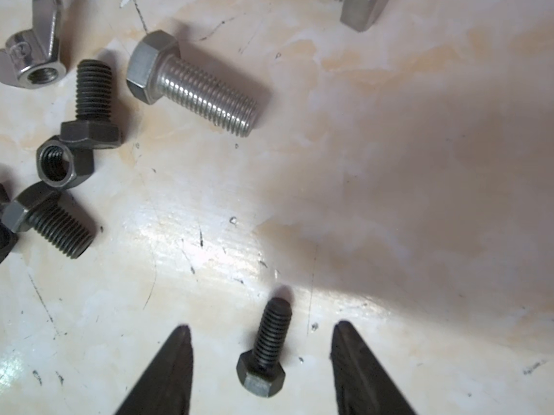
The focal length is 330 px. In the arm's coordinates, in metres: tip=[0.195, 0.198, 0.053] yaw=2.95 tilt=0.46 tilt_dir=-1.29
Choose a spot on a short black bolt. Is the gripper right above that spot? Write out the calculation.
Short black bolt: at (264, 351)
Spot straight below the gripper: (291, 282)
Gap right in the picture ≈ -0.010 m
Gap up in the picture ≈ -0.023 m
Picture right, in the arm's axes = (cos(yaw), sin(yaw)) = (cos(2.95), sin(2.95)) = (-0.982, 0.190)
Picture up, in the arm's axes = (-sin(yaw), cos(yaw)) = (-0.190, -0.982)
Move = gap right × picture right + gap up × picture up = -0.010 × (-0.982, 0.190) + (-0.023) × (-0.190, -0.982) = (0.014, 0.021) m
Target = tip + move = (0.195, 0.198) + (0.014, 0.021) = (0.209, 0.219) m
Distance to move = √(0.014² + 0.021²) = 0.025 m
Lined up (within 0.02 m)? 0.025 ≥ 0.02, so no
